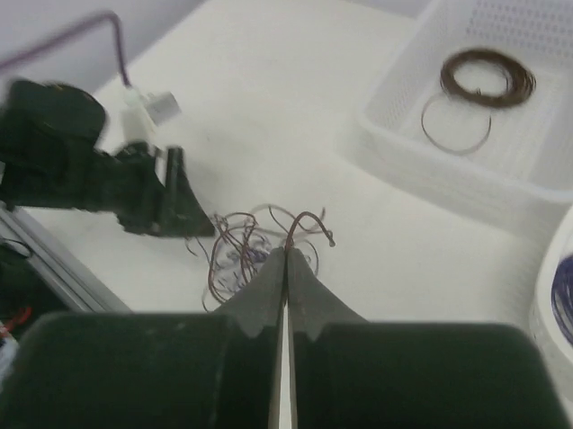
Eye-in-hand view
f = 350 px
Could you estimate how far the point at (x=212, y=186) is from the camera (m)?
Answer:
0.538 m
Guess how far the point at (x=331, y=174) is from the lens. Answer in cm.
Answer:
52.0 cm
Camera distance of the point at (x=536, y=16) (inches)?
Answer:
20.7 in
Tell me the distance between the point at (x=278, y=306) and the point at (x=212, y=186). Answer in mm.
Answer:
470 mm
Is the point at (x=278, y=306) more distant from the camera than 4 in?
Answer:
no
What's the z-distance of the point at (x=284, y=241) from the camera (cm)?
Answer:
47.7 cm
